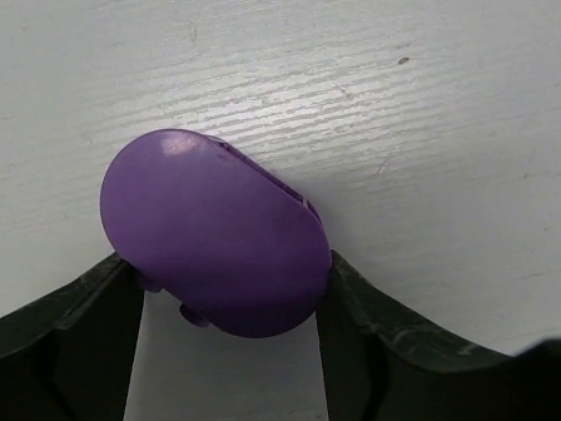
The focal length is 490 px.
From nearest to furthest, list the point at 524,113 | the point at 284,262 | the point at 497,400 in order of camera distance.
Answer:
the point at 497,400 → the point at 284,262 → the point at 524,113

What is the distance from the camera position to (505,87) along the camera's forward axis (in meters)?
0.15

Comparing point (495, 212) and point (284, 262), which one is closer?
point (284, 262)

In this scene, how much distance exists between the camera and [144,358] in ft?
0.52

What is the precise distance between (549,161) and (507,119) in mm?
17

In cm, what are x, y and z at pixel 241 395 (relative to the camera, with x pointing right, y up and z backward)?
(-1.3, -6.0, -15.9)

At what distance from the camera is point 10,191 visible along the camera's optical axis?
0.513 ft

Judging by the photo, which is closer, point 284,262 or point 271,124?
point 284,262

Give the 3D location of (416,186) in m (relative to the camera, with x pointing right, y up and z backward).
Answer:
(0.041, 0.007, -0.152)

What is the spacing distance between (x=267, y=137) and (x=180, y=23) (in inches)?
1.77

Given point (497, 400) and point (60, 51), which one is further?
point (60, 51)

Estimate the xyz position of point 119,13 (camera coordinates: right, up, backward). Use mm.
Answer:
(-51, 62, -151)

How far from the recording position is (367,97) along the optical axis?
0.15m

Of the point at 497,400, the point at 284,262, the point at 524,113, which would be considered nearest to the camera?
the point at 497,400

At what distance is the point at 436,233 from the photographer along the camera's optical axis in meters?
0.15

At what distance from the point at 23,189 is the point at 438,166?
0.13m

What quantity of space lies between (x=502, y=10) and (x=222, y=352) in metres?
0.14

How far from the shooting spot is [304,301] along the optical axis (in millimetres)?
129

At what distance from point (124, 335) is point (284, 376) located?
0.06 m

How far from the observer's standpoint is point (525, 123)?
15.0 centimetres

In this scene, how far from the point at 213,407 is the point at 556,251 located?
0.384 ft

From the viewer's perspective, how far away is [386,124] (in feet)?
0.50

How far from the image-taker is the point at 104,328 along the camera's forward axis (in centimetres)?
10.5
